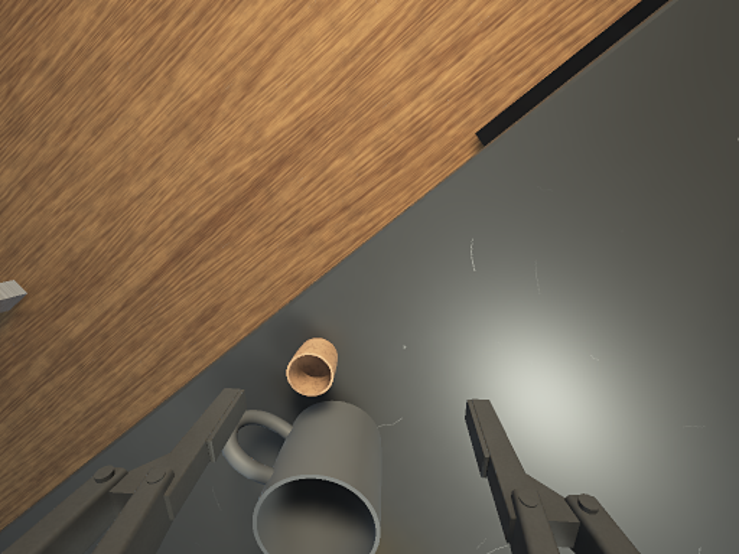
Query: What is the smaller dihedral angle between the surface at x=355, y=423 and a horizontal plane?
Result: 88°
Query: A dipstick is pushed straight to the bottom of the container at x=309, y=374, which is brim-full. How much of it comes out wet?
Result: 0.8 in
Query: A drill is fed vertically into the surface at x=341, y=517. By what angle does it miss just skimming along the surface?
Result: 1°
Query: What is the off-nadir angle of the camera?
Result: 13°
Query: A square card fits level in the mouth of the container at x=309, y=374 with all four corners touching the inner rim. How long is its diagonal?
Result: 1.1 in
